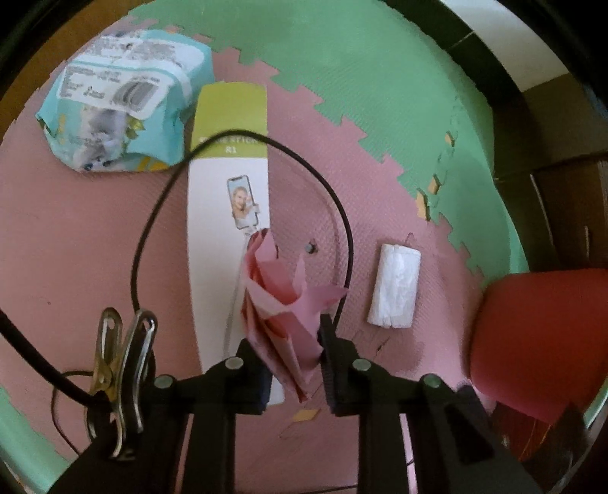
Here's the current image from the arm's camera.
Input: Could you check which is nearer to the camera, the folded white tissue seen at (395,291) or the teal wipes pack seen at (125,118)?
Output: the teal wipes pack
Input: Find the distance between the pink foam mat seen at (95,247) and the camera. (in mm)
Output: about 155 mm
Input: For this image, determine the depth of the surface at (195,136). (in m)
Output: about 0.146 m
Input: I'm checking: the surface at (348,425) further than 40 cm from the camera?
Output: no
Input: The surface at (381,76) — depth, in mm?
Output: about 261 mm
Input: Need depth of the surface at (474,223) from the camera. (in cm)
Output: about 30.6 cm
